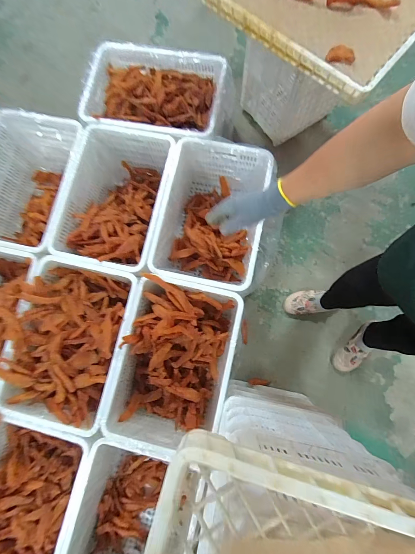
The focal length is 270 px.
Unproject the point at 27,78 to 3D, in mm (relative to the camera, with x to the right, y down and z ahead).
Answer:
(-923, -1017, 1365)

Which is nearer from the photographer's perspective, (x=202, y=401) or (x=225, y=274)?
(x=202, y=401)

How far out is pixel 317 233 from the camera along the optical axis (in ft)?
3.92

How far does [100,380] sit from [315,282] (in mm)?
924

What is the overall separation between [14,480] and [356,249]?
5.069ft

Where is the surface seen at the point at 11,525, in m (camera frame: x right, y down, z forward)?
(-0.618, 0.784, 0.841)

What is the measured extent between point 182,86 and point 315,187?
976 millimetres

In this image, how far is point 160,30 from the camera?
1.45 metres

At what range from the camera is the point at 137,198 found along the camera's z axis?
1.18m

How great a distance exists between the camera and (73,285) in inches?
38.62

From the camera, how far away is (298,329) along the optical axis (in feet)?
3.69

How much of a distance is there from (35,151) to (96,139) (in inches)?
13.44

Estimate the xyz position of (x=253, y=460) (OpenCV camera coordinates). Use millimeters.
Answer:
(52, 211, 306)

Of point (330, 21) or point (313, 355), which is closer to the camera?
point (330, 21)

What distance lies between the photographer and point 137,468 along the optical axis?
101.5cm

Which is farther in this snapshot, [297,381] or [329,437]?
[297,381]

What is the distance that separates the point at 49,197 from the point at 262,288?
0.95 meters

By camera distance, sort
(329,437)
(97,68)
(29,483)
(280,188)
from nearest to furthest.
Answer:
1. (280,188)
2. (329,437)
3. (29,483)
4. (97,68)

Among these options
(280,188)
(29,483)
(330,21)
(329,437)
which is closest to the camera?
(280,188)

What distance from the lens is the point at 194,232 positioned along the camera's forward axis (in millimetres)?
1070

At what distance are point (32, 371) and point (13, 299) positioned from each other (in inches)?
9.90

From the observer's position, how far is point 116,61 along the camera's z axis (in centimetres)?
109.6

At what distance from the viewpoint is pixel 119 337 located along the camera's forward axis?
34.33 inches
